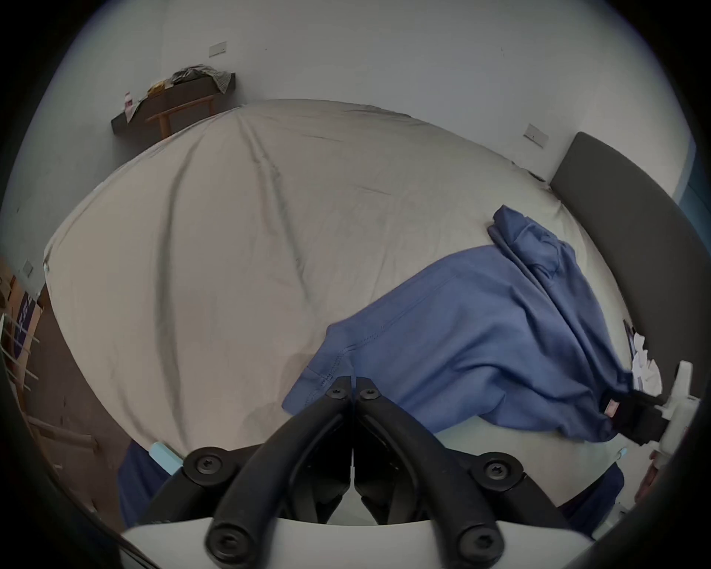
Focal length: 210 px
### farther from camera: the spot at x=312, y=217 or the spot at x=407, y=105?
The spot at x=407, y=105

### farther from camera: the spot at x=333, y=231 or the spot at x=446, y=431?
The spot at x=333, y=231

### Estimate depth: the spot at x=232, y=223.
222 millimeters

